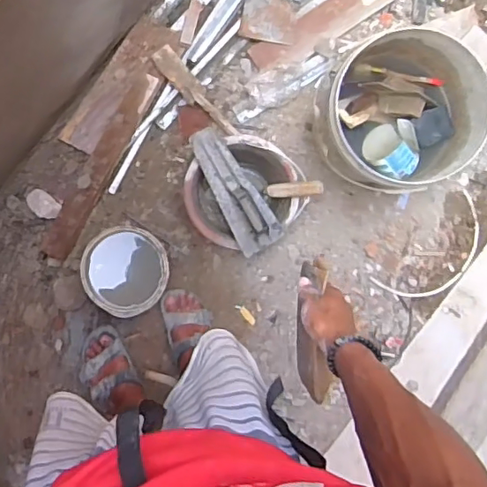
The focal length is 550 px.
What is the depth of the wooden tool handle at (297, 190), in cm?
121.3
